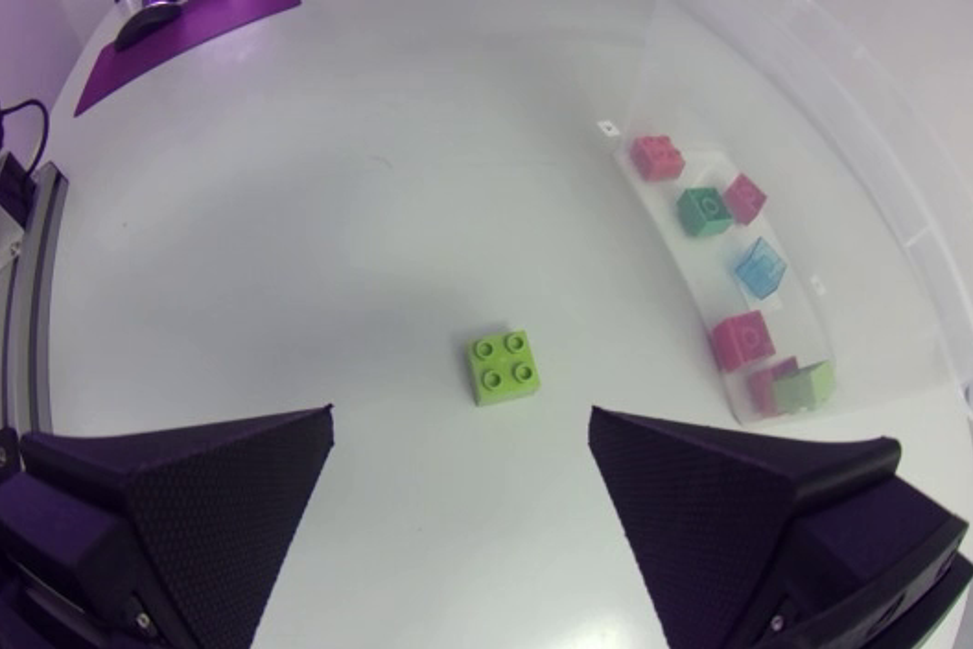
### What width must the gripper clear to close on the lime brick at x=507, y=369? I need it in millimetres. Return JSON.
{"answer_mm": 33}

### Say the depth of the lime brick at x=507, y=369. I need it in millimetres. Return JSON.
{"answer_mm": 209}

